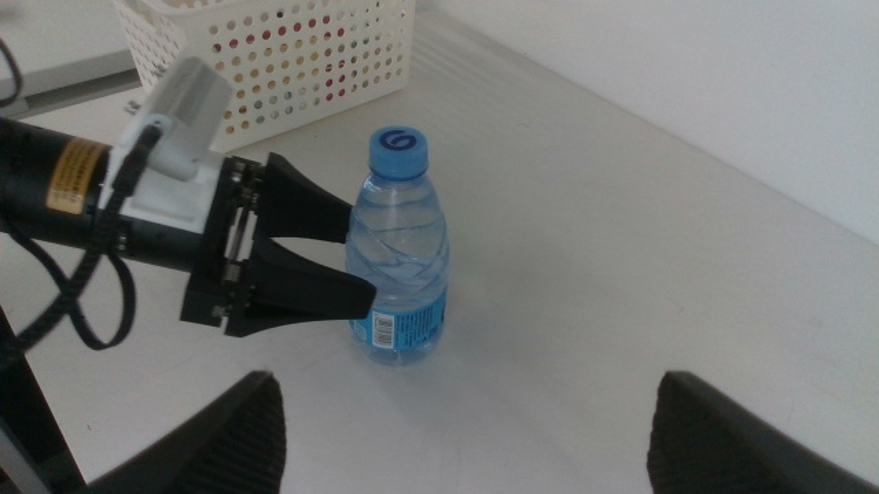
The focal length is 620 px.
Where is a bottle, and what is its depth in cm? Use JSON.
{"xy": [400, 247], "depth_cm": 34.7}
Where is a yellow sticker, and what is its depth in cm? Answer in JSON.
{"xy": [73, 179], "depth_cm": 27.6}
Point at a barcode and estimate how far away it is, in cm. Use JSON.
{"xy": [387, 330], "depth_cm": 38.5}
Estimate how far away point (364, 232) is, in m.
0.343
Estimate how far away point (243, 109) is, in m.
0.561
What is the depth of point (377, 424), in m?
0.387
